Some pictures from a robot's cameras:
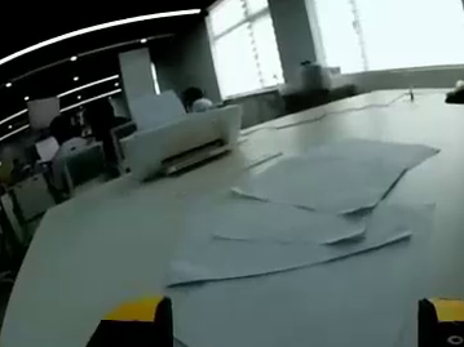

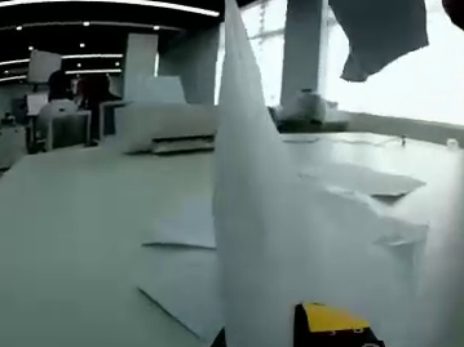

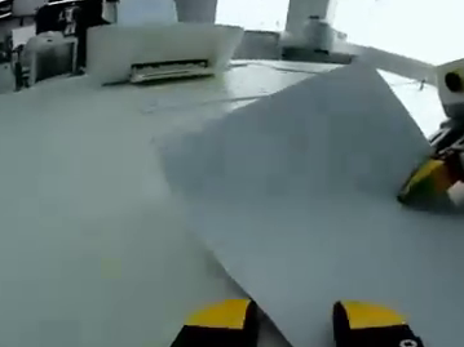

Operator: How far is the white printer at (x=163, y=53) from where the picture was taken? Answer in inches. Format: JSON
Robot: {"value_in": 27.2}
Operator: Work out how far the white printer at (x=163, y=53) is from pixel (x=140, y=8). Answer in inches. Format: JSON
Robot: {"value_in": 12.2}
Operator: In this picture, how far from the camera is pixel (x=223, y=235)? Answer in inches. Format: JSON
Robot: {"value_in": 6.6}
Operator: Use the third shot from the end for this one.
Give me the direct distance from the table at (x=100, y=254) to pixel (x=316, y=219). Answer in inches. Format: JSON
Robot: {"value_in": 14.6}
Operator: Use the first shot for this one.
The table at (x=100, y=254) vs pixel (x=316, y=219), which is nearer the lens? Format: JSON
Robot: {"value": "pixel (x=316, y=219)"}
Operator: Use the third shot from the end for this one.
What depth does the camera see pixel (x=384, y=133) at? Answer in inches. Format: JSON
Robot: {"value_in": 26.3}
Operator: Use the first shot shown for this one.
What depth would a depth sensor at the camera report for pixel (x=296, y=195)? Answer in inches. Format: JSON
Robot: {"value_in": 17.6}
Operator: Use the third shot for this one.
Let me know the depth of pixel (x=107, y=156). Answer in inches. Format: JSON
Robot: {"value_in": 11.0}
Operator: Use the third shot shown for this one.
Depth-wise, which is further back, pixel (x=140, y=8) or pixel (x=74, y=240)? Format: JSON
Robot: {"value": "pixel (x=140, y=8)"}
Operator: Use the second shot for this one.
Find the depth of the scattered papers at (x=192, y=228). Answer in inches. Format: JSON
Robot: {"value_in": 12.6}
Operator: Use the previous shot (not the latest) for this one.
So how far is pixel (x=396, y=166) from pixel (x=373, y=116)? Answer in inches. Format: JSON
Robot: {"value_in": 85.7}
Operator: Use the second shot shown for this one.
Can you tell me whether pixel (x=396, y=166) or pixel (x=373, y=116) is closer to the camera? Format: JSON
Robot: {"value": "pixel (x=396, y=166)"}
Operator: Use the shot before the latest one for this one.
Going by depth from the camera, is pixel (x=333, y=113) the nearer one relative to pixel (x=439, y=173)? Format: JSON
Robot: {"value": false}
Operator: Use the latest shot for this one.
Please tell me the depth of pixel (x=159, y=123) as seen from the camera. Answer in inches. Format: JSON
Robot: {"value_in": 14.8}
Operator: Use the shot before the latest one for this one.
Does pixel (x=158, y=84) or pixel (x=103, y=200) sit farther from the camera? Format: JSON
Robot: {"value": "pixel (x=158, y=84)"}
